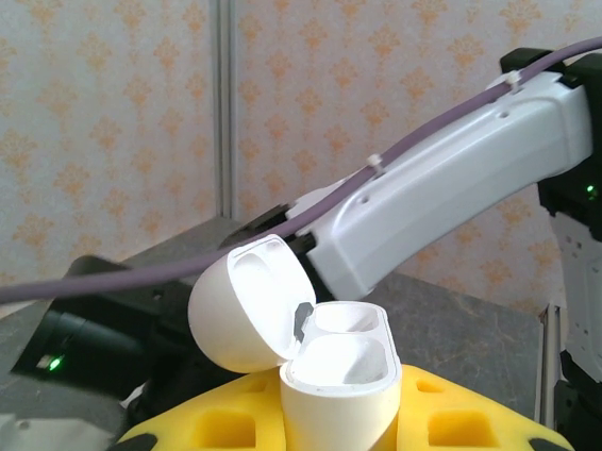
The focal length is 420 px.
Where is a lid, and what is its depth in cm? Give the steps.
Location: (239, 308)
Opposite edges: (220, 259), (284, 360)
Apparent span = √((284 − 220)² + (360 − 259)²) = 120 px
Real span ≈ 2.1 cm
Depth = focal length × real span / apparent span = 420 × 2.1 / 120 = 7.3 cm
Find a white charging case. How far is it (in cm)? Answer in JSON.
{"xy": [340, 405], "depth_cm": 6.3}
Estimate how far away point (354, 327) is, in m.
0.090
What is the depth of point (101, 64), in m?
0.654
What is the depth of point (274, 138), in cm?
89.6
